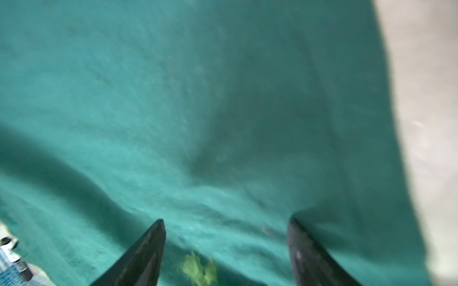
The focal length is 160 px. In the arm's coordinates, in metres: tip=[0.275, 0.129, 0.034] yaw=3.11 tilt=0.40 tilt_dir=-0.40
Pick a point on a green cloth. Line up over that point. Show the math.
Green cloth: pixel (207, 115)
Spot straight below the gripper: (233, 214)
Gap right in the image ~ -0.014 m
Gap up in the image ~ 0.063 m
Image right, in the arm's axes = (cos(yaw), sin(yaw)) = (cos(3.11), sin(3.11)) = (-1.000, 0.032)
Image up, in the arm's axes = (-sin(yaw), cos(yaw)) = (-0.032, -1.000)
Move = gap right * image right + gap up * image up = -0.014 * (-1.000, 0.032) + 0.063 * (-0.032, -1.000) = (0.012, -0.063) m
Goal = tip + move = (0.275, 0.129) + (0.012, -0.063) = (0.287, 0.066) m
Length of the move = sqrt(0.012**2 + (-0.063)**2) = 0.064 m
Already lined up (within 0.02 m)? 0.064 >= 0.02, so no
